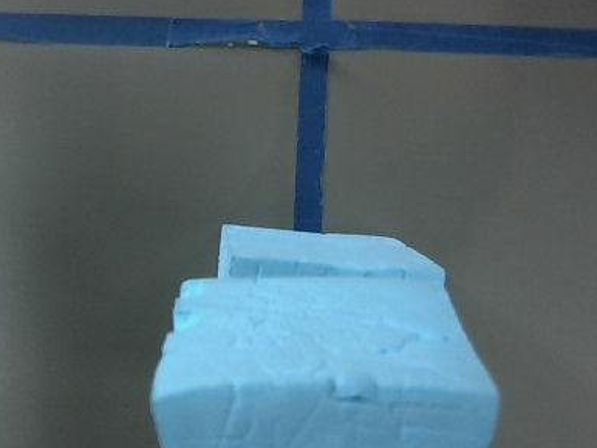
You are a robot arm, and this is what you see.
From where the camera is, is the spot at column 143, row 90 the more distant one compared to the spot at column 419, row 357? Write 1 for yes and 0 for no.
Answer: 1
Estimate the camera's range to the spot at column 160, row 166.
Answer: 0.245 m.
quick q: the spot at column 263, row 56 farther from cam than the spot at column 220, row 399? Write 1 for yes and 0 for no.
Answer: 1
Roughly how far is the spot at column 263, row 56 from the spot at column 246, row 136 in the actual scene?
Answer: 0.028 m.
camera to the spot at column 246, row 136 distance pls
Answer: 0.246 m.
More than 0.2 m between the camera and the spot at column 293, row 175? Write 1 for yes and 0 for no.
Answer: 1
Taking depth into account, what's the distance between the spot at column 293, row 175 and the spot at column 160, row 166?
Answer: 0.046 m.
